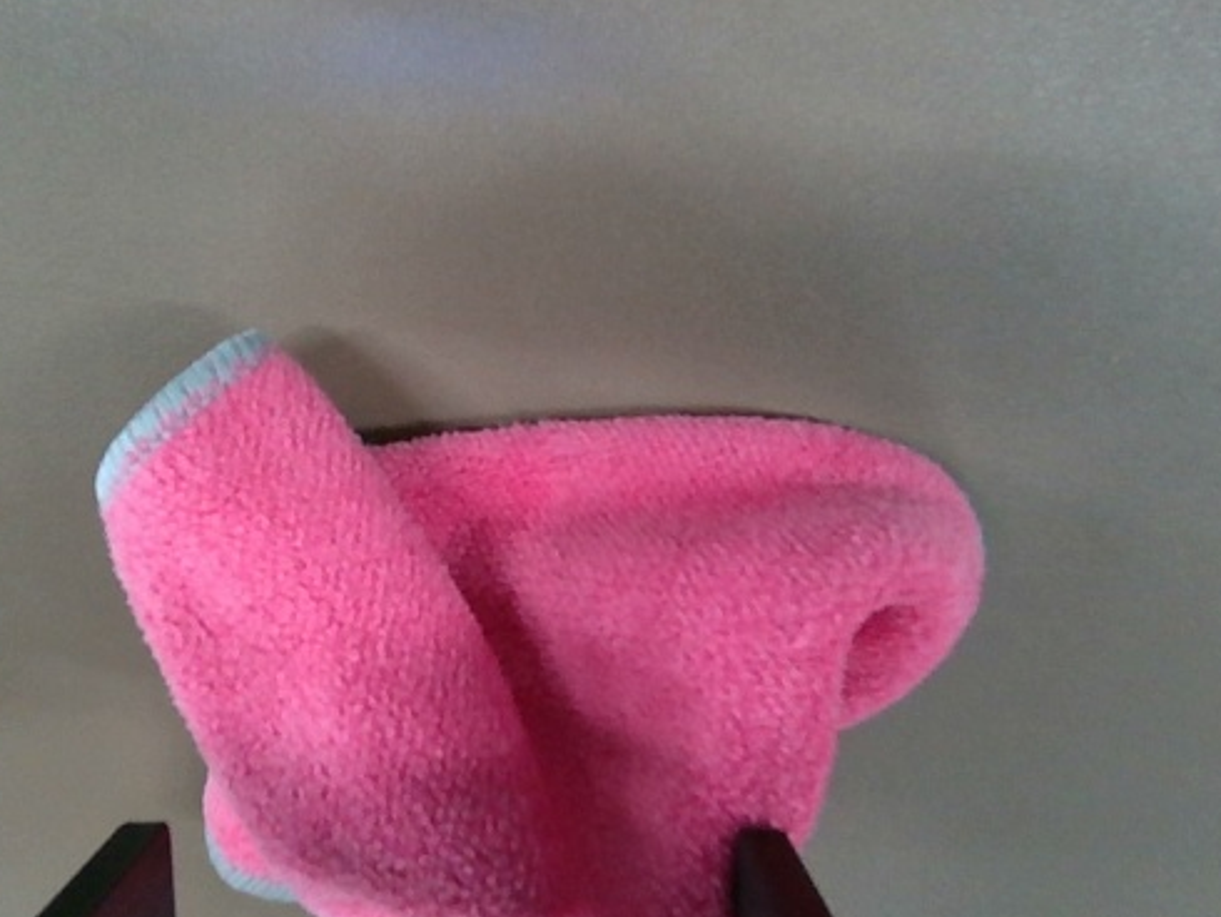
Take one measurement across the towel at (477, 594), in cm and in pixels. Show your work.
True span: about 11.6 cm
Edge pixels: (172, 384), (810, 824)
Span in the image = sqrt((810 - 172)^2 + (824 - 384)^2) = 775 px
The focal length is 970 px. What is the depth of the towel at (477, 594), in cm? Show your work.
Distance from the camera = focal length * true span / span in the image = 970 * 11.6 / 775 = 14.5 cm
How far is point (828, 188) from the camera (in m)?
0.161
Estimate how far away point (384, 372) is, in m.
0.174
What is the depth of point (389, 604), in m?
0.143
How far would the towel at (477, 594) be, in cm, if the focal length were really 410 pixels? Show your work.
Distance from the camera = focal length * true span / span in the image = 410 * 11.6 / 775 = 6.1 cm
